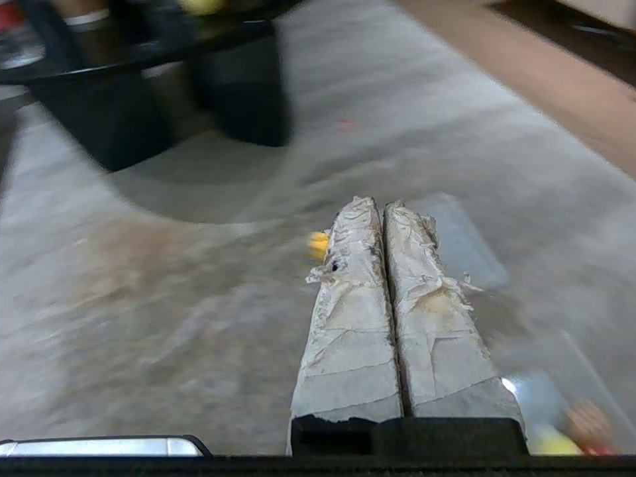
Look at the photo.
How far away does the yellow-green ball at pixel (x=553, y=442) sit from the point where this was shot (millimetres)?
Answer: Around 578 mm
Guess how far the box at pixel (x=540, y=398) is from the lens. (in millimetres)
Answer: Around 665 mm
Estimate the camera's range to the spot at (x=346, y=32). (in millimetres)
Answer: Around 1685 mm
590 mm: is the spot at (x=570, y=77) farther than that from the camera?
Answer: Yes
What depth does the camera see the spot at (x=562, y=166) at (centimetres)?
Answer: Around 101.2 cm
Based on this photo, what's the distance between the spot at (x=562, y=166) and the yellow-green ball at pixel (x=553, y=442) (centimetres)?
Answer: Around 69.3 cm
